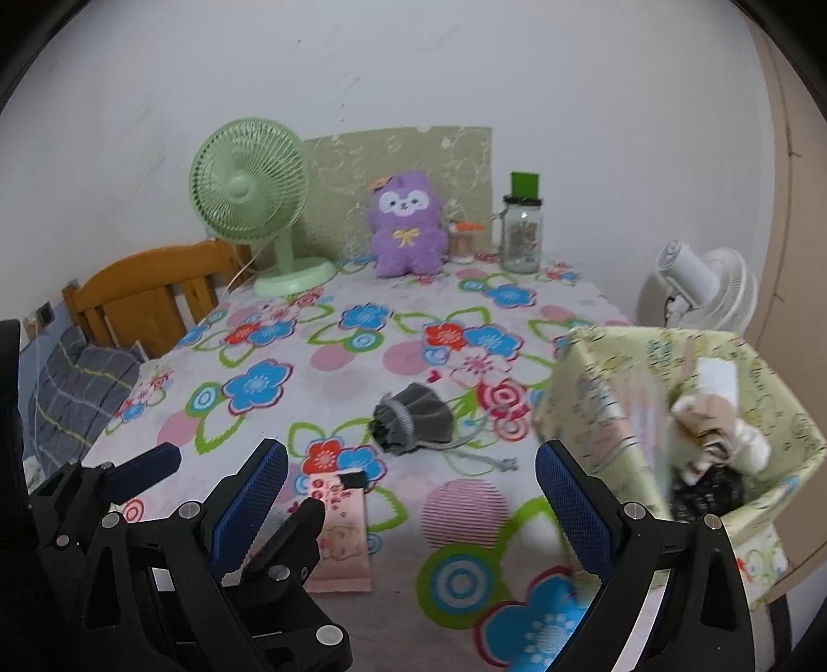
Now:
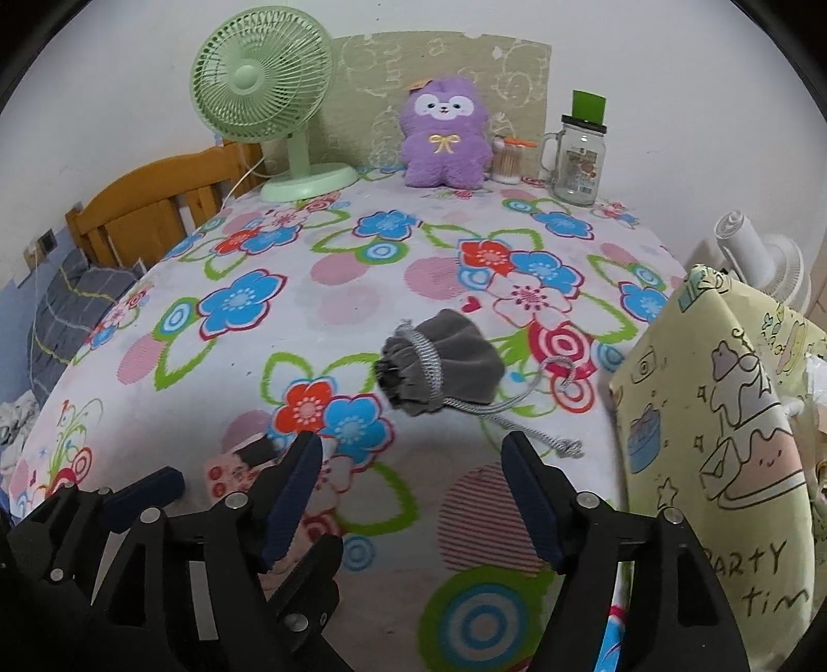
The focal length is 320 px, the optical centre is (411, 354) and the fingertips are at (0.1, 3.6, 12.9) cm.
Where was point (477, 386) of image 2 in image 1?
[437, 430]
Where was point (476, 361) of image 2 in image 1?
[435, 414]
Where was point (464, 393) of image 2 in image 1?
[429, 435]
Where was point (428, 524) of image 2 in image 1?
[415, 521]
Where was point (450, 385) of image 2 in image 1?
[419, 431]
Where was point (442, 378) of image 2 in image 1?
[413, 427]
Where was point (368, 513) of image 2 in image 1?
[374, 518]
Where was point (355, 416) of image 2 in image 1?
[359, 460]
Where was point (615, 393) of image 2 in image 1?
[538, 422]
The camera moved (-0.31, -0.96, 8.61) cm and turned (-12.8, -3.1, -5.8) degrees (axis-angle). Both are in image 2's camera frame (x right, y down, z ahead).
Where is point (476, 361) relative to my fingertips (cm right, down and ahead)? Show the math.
In image 1: (435, 414)
Lens distortion: small
With the camera's turn undone = (435, 414) rotated by (12.8, 3.1, 5.8) degrees = (449, 345)
Shift in x = 449 - 476 = -27 px
Pixels from centre = 449 - 411 = 38 px
Depth = (focal length * move right - pixels from centre * move ahead) / shift = (320 * (-0.31) - 38 * 8.61) / (-27) = (-99.2 - 327.18) / (-27) = -426.38 / (-27) = 15.8 cm
Right of the camera = (x - centre x) * depth / focal length = (476 - 411) * 15.8 / 320 = 3.2 cm
Down from the camera = (y - centre y) * depth / focal length = (361 - 354) * 15.8 / 320 = 0.3 cm
From the fingertips = (right, down, depth) - fingertips = (3.2, 0.3, 15.8) - (0.1, 3.6, 12.9) = (3.1, -3.3, 2.9) cm
Is that point where the fingertips would close? no
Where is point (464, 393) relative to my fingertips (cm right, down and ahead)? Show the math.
In image 1: (429, 435)
Lens distortion: too large to triangulate
Depth by eye ≈ 15.1 cm
Right of the camera = (x - centre x) * depth / focal length = (464 - 411) * 15.1 / 320 = 2.5 cm
Down from the camera = (y - centre y) * depth / focal length = (393 - 354) * 15.1 / 320 = 1.8 cm
From the fingertips = (right, down, depth) - fingertips = (2.5, 1.8, 15.1) - (0.1, 3.6, 12.9) = (2.4, -1.8, 2.2) cm
Is that point where the fingertips would close? no
